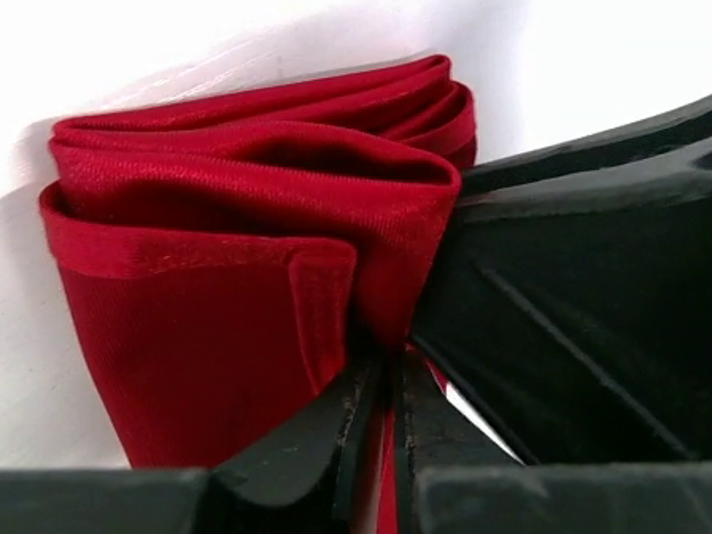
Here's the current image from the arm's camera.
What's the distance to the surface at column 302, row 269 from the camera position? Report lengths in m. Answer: I'd estimate 0.112 meters.
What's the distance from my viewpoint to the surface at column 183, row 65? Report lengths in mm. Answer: The depth is 115 millimeters.
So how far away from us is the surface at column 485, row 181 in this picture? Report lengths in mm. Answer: Roughly 115 millimeters from the viewpoint.
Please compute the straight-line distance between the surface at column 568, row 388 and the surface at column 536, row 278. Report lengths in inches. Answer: Around 0.7 inches, point to point.
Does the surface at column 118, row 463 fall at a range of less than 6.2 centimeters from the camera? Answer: Nope
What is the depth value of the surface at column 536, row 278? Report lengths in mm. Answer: Roughly 98 millimeters from the viewpoint.
